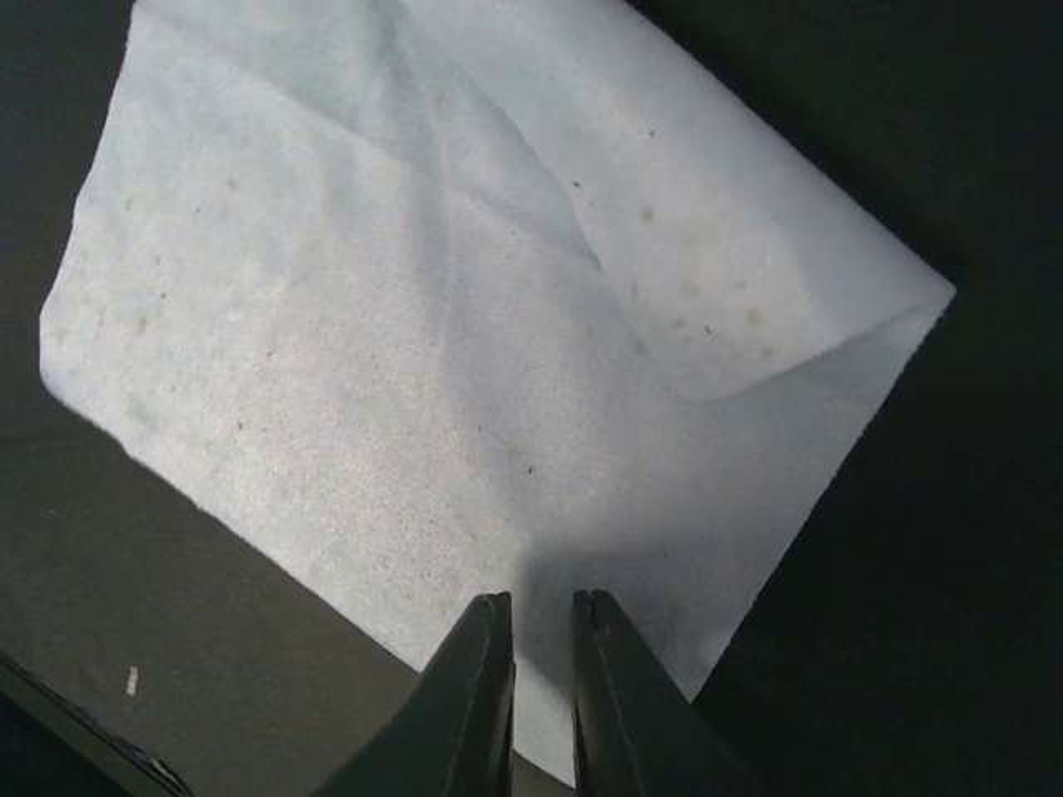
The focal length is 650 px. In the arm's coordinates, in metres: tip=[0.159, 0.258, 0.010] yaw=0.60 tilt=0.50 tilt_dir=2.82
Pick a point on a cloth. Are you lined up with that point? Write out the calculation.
Cloth: at (462, 319)
Spot straight below the gripper: (549, 618)
Error right in the picture ≈ -0.013 m
Error up in the picture ≈ 0.044 m
Picture right, in the arm's axes = (cos(yaw), sin(yaw)) = (cos(0.60), sin(0.60)) = (0.825, 0.565)
Picture up, in the arm's axes = (-sin(yaw), cos(yaw)) = (-0.565, 0.825)
Move = error right × picture right + error up × picture up = -0.013 × (0.825, 0.565) + 0.044 × (-0.565, 0.825) = (-0.036, 0.029) m
Goal = tip + move = (0.159, 0.258) + (-0.036, 0.029) = (0.123, 0.287) m
Distance to move = √((-0.036)² + 0.029²) = 0.046 m
Lined up (within 0.02 m)? 0.046 ≥ 0.02, so no
